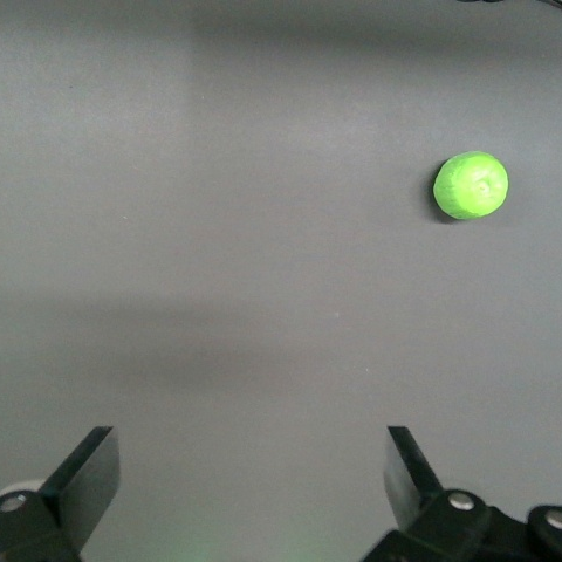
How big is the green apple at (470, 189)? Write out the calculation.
Real span ≈ 7.2 cm
Endpoints: (470, 151), (470, 219)
Span in pixels = 219 - 151 = 68 px
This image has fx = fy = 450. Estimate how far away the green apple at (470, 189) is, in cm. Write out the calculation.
Depth = focal length * real span / span in pixels = 450 * 7.2 / 68 = 47.6 cm
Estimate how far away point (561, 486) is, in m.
0.621
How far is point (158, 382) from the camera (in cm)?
60.9
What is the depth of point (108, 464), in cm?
14.4
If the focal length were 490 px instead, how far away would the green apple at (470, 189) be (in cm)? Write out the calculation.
Depth = focal length * real span / span in pixels = 490 * 7.2 / 68 = 51.9 cm
